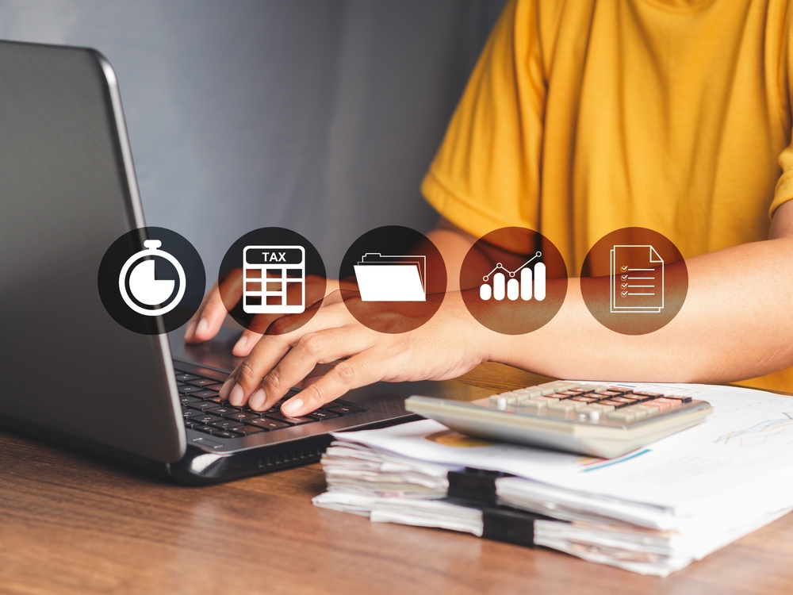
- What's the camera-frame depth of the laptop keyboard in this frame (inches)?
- 27.3in
